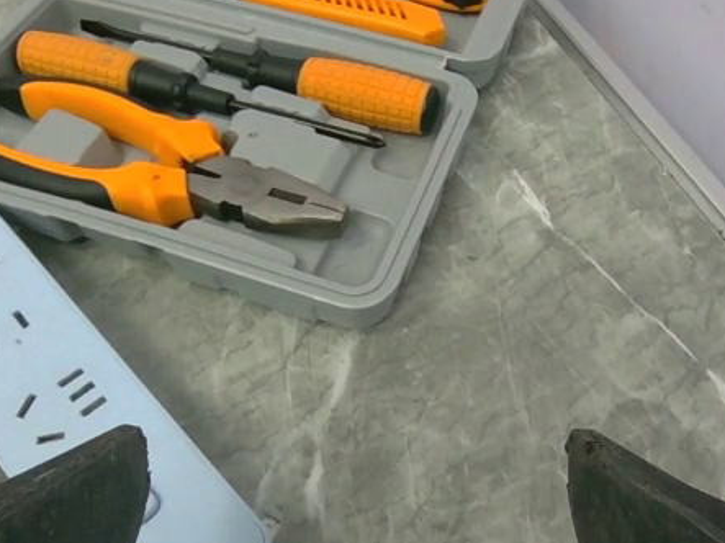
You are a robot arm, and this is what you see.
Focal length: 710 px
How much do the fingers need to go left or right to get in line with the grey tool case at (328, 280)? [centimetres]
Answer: Left by 1.4 cm
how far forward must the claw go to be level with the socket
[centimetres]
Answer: ~4.6 cm
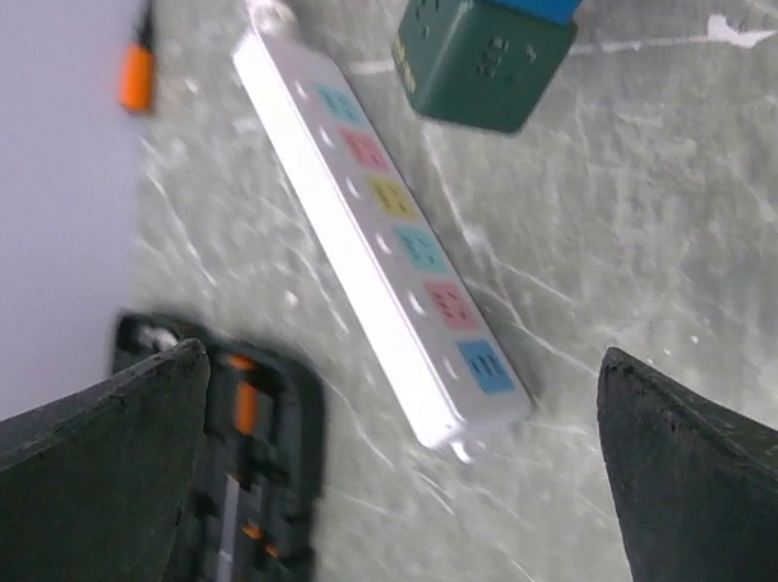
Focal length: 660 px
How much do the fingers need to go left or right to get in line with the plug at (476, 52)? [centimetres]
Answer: Right by 2.4 cm
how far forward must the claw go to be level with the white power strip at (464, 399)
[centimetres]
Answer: ~8.6 cm
